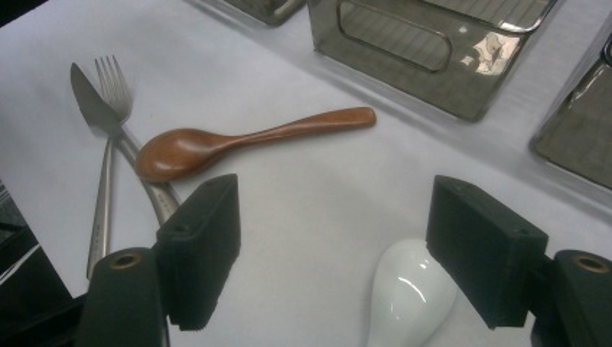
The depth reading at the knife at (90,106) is 27.5 cm.
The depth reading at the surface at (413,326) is 17.0 cm.
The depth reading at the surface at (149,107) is 27.5 cm.
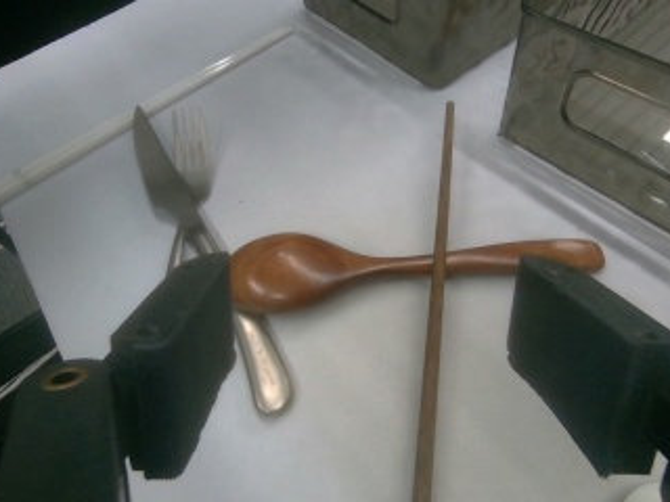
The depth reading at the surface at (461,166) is 25.5 cm.
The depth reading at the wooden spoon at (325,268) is 21.4 cm.
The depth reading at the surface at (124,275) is 25.0 cm.
